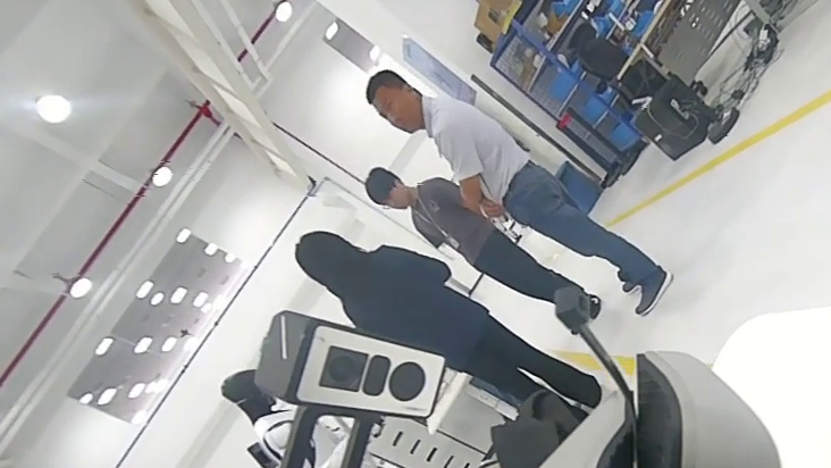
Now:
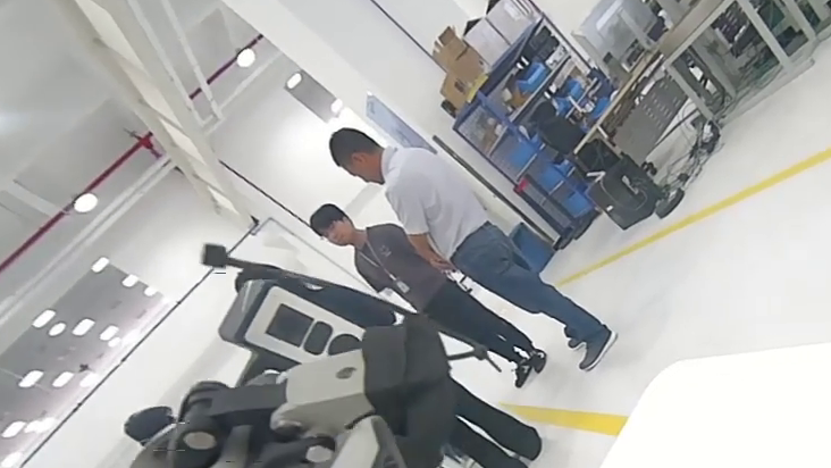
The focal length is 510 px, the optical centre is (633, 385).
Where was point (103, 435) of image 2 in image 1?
[208, 396]
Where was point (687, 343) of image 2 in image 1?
[748, 282]
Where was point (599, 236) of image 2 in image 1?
[649, 169]
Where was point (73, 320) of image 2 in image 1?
[169, 290]
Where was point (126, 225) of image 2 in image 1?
[200, 195]
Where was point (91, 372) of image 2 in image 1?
[191, 336]
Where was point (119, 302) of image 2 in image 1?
[205, 270]
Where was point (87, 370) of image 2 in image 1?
[188, 335]
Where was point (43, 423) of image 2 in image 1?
[159, 384]
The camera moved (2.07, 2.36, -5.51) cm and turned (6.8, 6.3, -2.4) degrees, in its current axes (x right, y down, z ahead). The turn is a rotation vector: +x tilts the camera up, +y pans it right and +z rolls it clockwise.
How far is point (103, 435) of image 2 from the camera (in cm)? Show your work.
In image 1: (208, 396)
Lens distortion: small
Corrected for the turn = (208, 396) rotated by (-6.8, -6.3, 2.4) degrees = (97, 440)
Parallax in x = 97 - 103 = -6 px, too small to triangulate
Estimated depth ≈ 524.2 cm
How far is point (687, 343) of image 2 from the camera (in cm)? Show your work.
In image 1: (748, 282)
Lens distortion: small
Corrected for the turn = (748, 282) rotated by (-6.8, -6.3, 2.4) degrees = (692, 349)
Parallax in y = 349 - 343 = 6 px, too small to triangulate
Estimated depth ≈ 231.1 cm
